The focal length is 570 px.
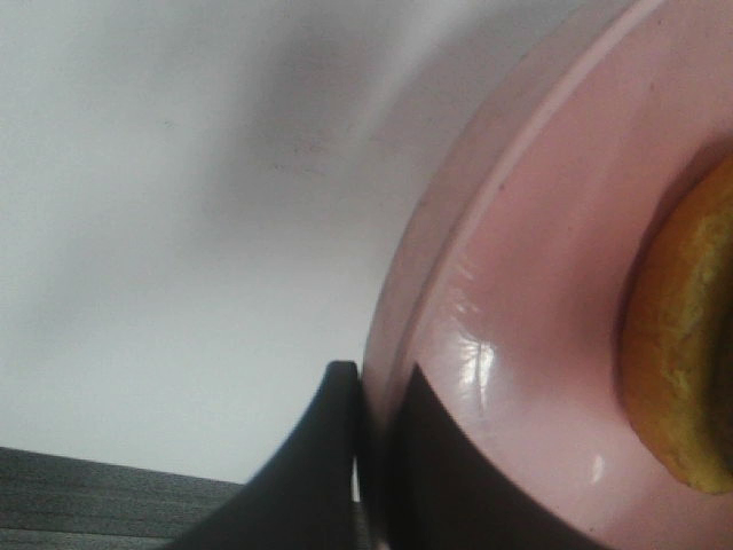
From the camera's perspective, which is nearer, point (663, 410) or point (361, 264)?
point (663, 410)

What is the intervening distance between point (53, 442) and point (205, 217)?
0.087 m

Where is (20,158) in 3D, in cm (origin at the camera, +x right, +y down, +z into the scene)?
(-9.1, -2.5, 15.2)

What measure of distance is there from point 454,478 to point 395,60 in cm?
14.6

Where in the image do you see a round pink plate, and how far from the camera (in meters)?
[538, 264], 0.120 meters

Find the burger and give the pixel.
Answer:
[687,356]

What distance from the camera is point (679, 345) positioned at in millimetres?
126

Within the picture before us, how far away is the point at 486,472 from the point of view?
7.8 cm

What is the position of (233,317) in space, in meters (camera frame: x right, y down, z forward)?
(-0.046, 0.022, 0.194)

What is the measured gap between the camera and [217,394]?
0.202 meters

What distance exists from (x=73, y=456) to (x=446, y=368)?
0.144 m

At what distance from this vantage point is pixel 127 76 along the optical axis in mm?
156

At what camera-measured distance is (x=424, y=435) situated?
3.42 inches

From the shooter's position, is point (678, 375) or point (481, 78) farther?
point (481, 78)

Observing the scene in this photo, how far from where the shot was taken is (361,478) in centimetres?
9.6

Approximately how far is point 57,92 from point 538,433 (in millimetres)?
147

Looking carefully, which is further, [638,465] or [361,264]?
[361,264]

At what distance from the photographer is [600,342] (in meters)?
0.135

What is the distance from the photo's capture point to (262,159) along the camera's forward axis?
0.180 meters
